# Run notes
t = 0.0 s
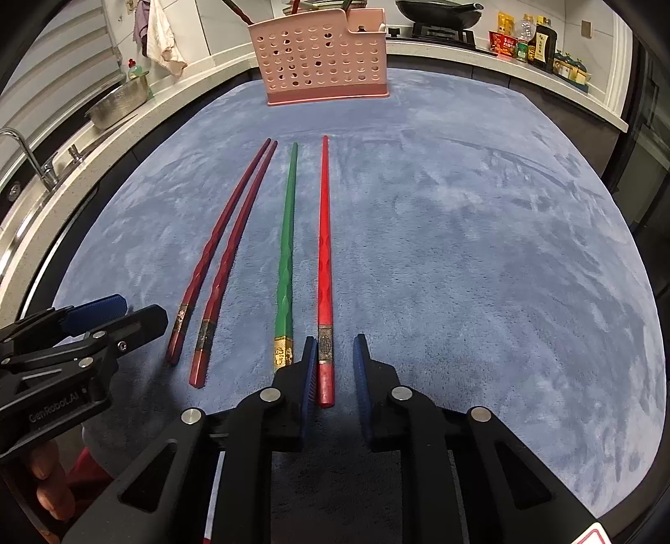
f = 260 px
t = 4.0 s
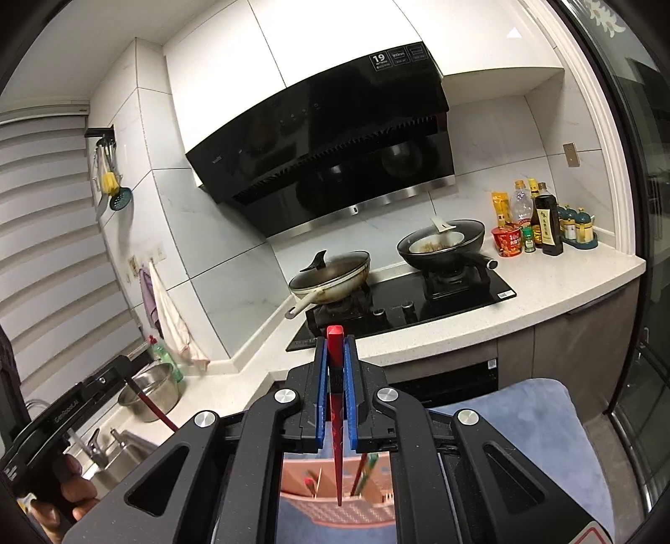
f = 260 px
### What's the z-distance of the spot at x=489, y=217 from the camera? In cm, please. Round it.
About 99 cm from the camera.

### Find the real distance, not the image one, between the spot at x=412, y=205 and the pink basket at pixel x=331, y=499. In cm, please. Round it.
I'd say 107 cm.

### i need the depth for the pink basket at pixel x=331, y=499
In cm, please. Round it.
23 cm or so.

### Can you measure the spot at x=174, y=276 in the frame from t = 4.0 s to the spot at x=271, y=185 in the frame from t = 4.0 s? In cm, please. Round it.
Roughly 50 cm in a straight line.

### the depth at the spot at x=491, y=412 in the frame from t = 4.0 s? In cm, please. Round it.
Maybe 39 cm.

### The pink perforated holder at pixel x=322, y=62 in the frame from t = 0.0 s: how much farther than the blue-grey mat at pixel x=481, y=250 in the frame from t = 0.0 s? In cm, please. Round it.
Estimated 11 cm.

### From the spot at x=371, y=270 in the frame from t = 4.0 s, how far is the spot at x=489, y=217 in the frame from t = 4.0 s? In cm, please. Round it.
Estimated: 61 cm.

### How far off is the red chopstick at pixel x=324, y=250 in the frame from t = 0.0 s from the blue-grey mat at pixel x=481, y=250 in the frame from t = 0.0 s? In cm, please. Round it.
My estimate is 10 cm.

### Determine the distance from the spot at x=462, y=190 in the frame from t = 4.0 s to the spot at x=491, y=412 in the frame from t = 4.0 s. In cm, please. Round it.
Roughly 91 cm.

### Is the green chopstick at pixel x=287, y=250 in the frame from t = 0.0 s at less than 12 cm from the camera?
Nope.

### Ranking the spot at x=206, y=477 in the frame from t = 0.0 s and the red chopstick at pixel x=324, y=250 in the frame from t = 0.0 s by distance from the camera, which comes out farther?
I think the red chopstick at pixel x=324, y=250 in the frame from t = 0.0 s.

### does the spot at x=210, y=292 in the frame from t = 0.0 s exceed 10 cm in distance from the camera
Yep.

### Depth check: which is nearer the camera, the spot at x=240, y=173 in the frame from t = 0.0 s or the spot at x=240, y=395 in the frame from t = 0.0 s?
It looks like the spot at x=240, y=395 in the frame from t = 0.0 s is nearer.

